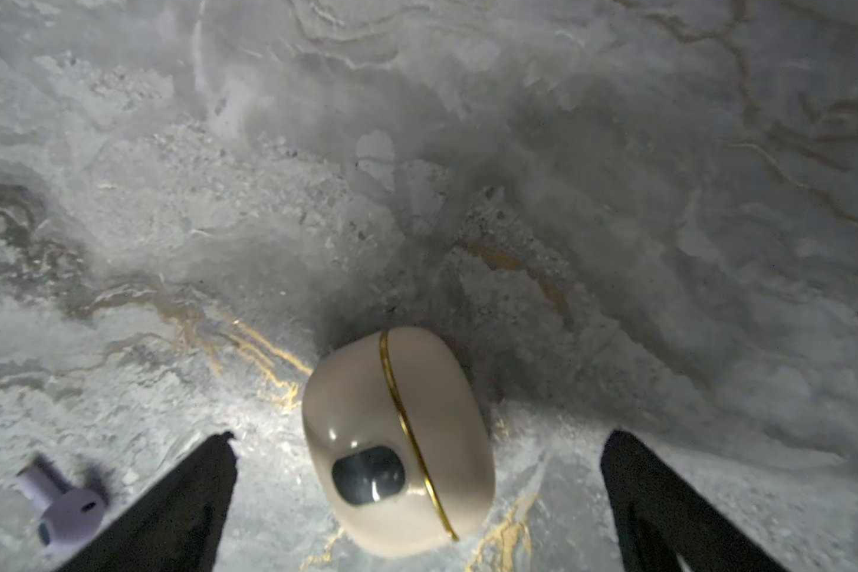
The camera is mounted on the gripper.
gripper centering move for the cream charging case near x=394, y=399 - 1cm to the left; 1cm up.
